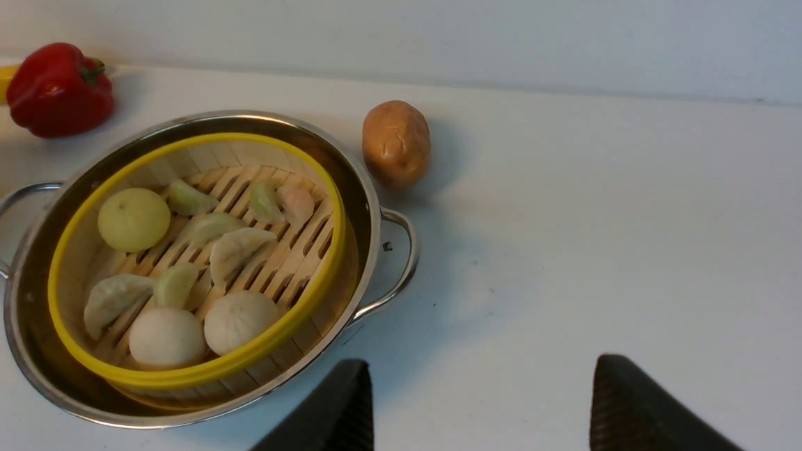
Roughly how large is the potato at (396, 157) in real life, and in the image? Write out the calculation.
Actual size ≈ 8.2 cm
Edge pixels: (396, 100), (396, 191)
Size in the image = 191 − 100 = 91 px
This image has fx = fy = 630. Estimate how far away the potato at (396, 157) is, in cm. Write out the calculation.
Distance from the camera = focal length × actual size ÷ size in the image = 630 × 8.2 ÷ 91 = 56.8 cm
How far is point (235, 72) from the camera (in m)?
0.683
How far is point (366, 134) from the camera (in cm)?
55.8
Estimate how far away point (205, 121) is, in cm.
54.4
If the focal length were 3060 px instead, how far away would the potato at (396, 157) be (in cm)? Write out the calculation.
Distance from the camera = focal length × actual size ÷ size in the image = 3060 × 8.2 ÷ 91 = 275.7 cm
